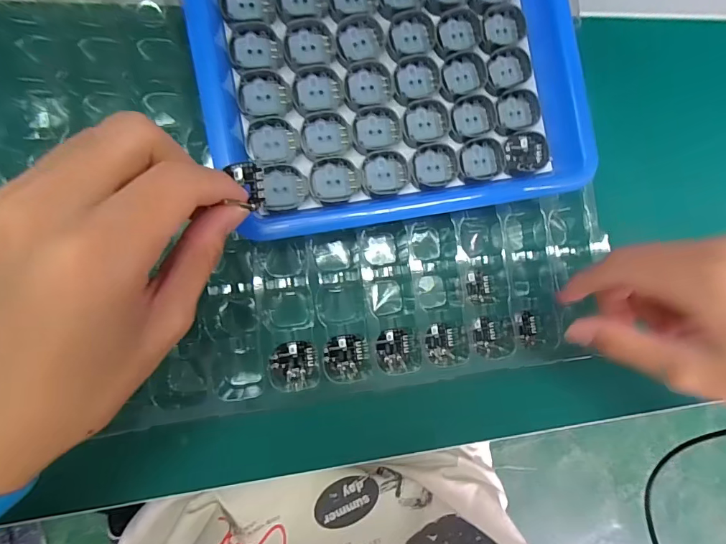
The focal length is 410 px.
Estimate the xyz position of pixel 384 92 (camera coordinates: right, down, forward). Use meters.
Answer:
(0.013, -0.107, 0.244)

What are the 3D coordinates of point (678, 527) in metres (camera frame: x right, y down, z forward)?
(0.827, 0.671, 1.053)

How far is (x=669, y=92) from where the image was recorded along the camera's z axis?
388mm

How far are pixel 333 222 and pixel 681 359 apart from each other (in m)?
0.191

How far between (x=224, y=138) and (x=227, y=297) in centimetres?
9.6

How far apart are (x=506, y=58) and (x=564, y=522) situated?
1.158 meters

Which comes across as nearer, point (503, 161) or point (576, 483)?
point (503, 161)

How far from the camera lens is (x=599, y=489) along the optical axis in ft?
3.345

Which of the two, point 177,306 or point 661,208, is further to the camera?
point 661,208

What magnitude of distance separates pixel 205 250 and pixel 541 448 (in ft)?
3.572

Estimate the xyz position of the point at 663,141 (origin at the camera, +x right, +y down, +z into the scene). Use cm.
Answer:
(30.2, -13.1, 40.4)

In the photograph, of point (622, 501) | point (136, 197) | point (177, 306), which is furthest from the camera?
point (622, 501)

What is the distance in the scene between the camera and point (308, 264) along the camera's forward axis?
0.268m

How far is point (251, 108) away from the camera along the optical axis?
0.762 ft

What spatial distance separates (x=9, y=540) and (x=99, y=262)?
99.5 centimetres

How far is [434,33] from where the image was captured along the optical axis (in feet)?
0.817

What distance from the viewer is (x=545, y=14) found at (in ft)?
0.832

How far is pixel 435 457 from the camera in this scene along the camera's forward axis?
0.385 meters

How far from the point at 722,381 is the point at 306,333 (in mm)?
214

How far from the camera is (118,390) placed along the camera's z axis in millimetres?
138

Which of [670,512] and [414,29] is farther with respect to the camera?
[670,512]

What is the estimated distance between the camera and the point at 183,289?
6.08 inches

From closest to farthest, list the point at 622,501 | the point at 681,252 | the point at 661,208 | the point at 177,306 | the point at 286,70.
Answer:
1. the point at 177,306
2. the point at 681,252
3. the point at 286,70
4. the point at 661,208
5. the point at 622,501
